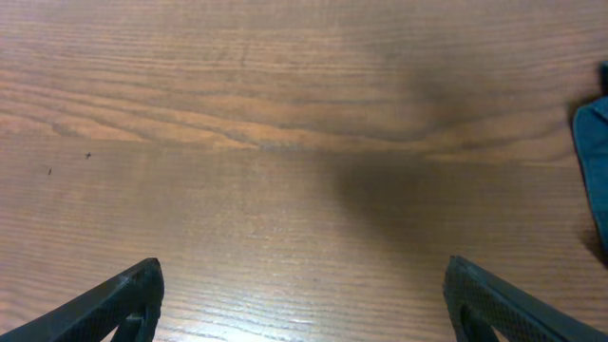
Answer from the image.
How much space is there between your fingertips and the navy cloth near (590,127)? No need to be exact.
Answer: ~11 inches.
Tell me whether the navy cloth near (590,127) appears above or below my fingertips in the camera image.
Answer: Above.
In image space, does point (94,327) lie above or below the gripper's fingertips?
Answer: Below.
